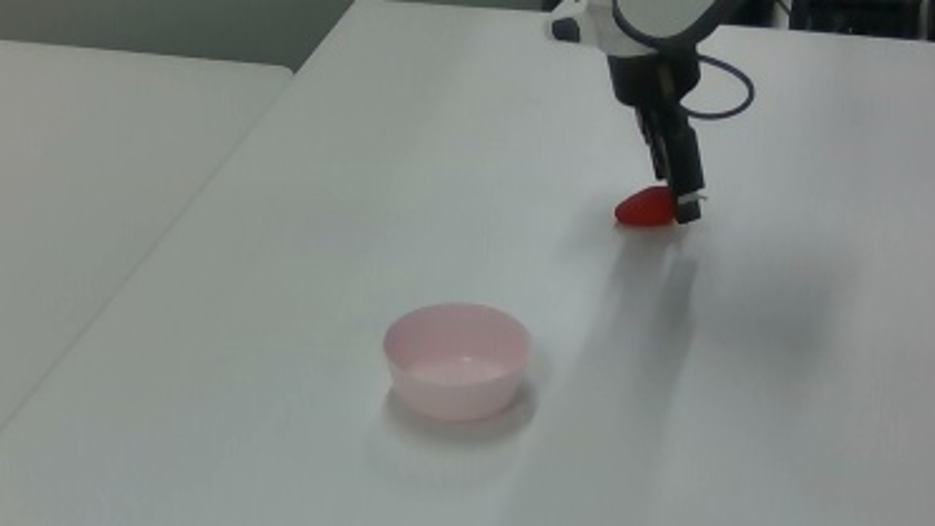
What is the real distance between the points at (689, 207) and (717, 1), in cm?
28.1
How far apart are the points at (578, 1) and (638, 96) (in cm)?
9.8
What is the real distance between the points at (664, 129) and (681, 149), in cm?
2.9
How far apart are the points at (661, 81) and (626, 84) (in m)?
0.03
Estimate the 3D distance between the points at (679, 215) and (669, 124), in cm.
9.1
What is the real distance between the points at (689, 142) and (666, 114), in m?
0.04
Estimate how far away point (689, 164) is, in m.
1.32
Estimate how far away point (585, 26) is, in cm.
131.1
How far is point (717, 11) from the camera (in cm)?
112.7
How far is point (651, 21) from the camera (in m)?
1.15
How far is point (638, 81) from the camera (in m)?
1.31
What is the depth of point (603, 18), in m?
1.28
